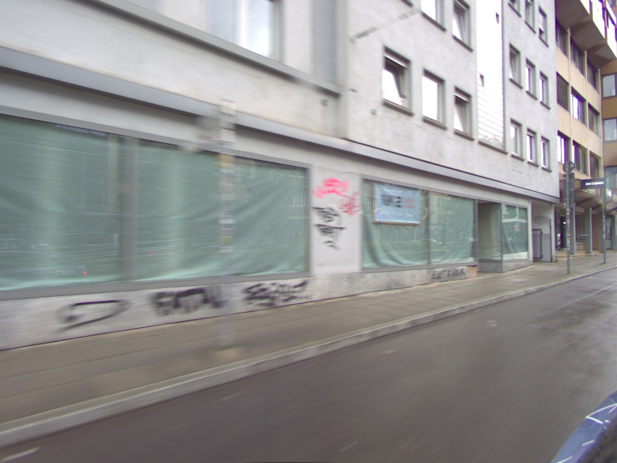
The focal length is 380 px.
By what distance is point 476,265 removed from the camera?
14777 mm

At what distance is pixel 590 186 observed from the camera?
59.8ft

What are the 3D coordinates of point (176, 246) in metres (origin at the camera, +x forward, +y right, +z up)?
(5.88, -2.07, -0.22)

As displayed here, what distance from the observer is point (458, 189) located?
11.8m

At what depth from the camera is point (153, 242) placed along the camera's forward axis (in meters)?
5.55

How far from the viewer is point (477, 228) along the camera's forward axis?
12.7 metres

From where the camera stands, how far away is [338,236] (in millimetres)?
8159

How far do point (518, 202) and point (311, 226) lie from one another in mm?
10959

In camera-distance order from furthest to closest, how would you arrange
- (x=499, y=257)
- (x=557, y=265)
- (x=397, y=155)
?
(x=557, y=265)
(x=499, y=257)
(x=397, y=155)

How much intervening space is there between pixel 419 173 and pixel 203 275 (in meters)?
6.75

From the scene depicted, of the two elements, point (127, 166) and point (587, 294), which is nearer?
point (127, 166)

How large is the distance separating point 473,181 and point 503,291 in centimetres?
462

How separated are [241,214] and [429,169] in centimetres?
614

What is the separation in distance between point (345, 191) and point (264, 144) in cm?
225

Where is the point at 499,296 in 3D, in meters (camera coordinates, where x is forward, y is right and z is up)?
(8.50, 4.12, -1.35)

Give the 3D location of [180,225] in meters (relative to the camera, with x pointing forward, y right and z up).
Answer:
(5.94, -2.02, 0.09)

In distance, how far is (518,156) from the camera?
48.6 ft

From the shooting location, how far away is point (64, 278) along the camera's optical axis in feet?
15.6

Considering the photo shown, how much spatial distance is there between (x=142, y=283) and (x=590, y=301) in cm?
902

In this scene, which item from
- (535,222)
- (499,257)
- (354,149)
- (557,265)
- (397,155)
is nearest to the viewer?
(354,149)

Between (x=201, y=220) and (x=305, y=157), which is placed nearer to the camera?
(x=201, y=220)

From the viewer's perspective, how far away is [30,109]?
445 cm

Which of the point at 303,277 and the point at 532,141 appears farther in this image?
the point at 532,141
